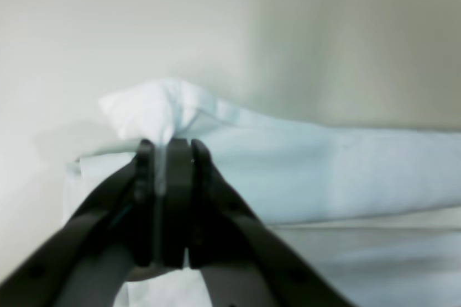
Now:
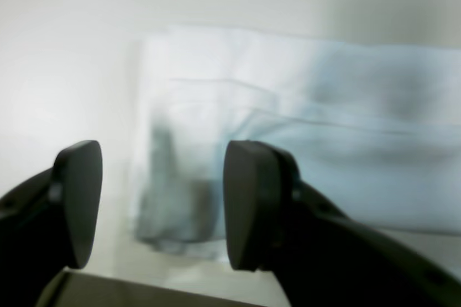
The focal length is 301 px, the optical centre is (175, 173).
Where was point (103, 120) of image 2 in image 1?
hidden
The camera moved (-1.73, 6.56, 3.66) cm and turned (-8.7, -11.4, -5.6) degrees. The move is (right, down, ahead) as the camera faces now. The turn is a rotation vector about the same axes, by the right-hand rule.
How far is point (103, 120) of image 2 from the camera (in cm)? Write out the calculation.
Same point in image 1: hidden, so can't triangulate
Estimated depth ≈ 20.7 cm
